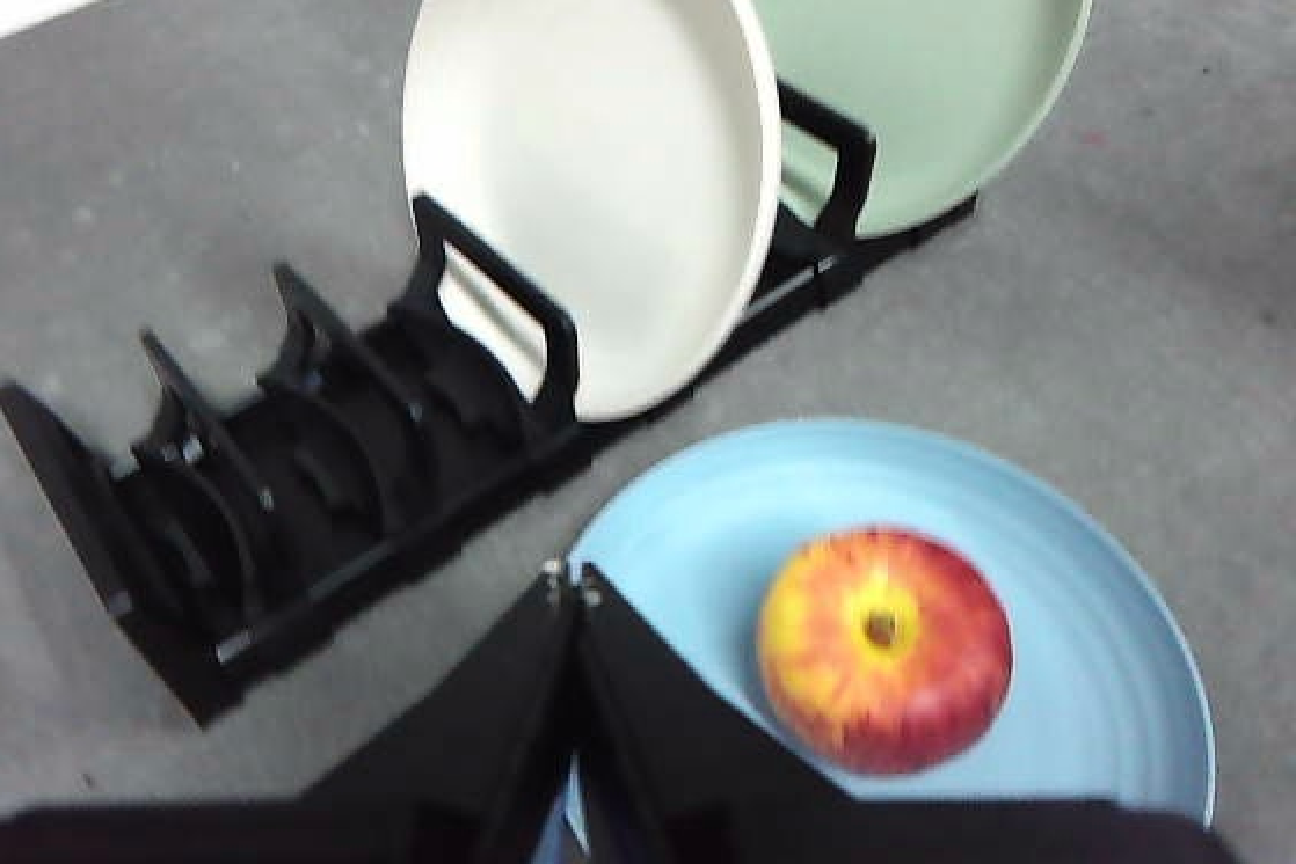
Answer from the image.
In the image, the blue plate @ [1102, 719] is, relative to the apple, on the right.
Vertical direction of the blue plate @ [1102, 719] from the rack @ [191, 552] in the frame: down
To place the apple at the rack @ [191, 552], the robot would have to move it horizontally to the left in the image.
